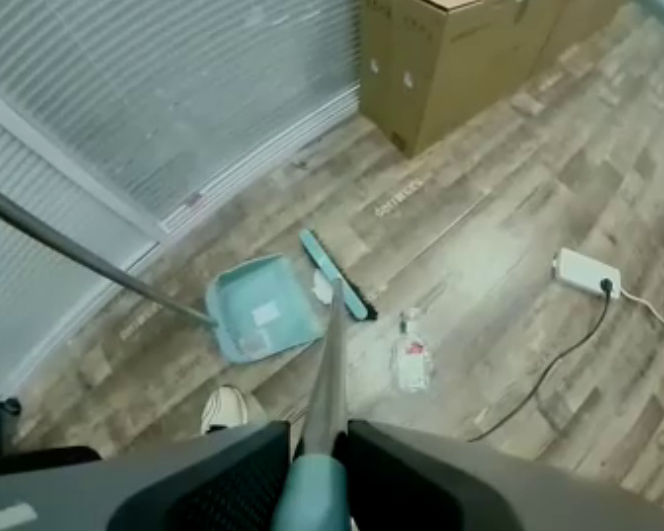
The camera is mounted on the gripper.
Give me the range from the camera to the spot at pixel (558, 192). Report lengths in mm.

808 millimeters.

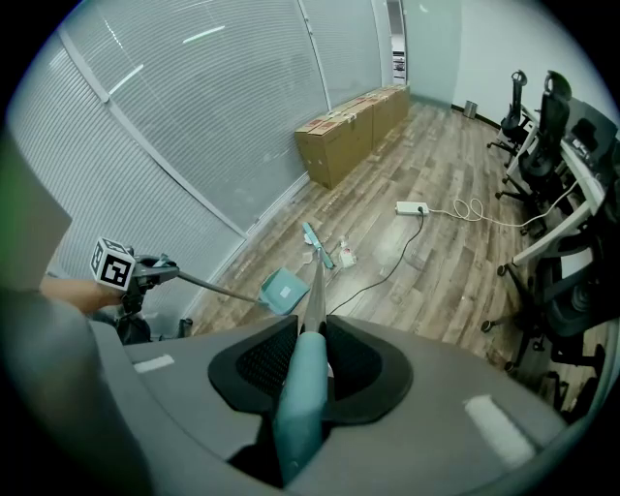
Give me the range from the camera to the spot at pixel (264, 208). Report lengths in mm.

1105 millimeters.

